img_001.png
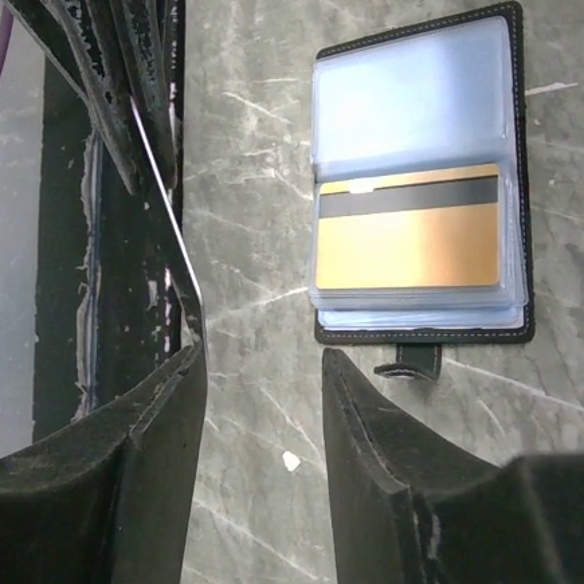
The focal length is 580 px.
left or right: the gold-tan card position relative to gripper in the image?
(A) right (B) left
(A) right
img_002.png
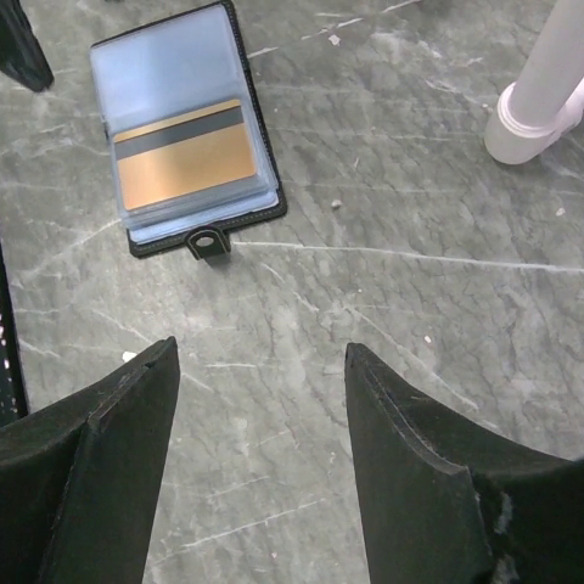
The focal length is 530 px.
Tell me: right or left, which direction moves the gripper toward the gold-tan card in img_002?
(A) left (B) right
(A) left
